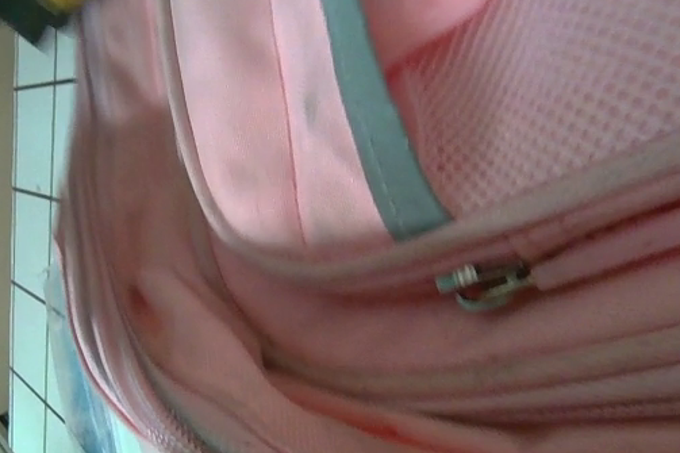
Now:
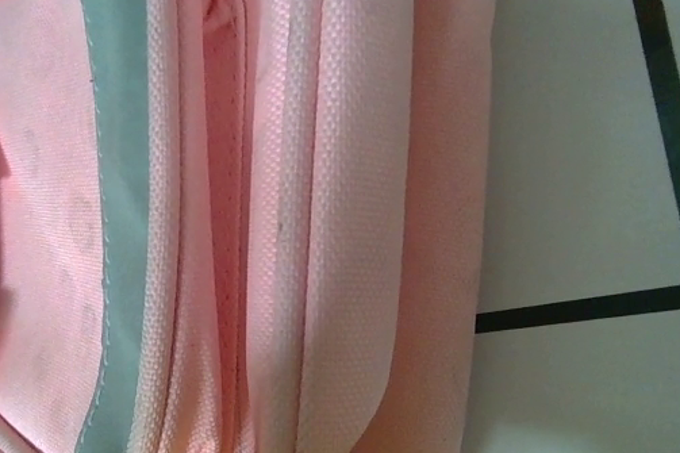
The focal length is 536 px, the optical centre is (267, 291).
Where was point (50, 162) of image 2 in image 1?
out of view
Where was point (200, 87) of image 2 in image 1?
out of view
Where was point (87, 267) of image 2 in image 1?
out of view
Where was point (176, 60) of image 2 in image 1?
out of view
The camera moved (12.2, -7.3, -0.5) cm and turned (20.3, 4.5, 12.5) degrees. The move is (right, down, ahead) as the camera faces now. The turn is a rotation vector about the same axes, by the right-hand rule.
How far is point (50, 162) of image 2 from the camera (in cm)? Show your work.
Match in image 1: out of view, so can't triangulate
Estimated depth ≈ 12.9 cm
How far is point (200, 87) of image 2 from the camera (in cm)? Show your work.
Match in image 1: out of view, so can't triangulate
Estimated depth ≈ 9.3 cm
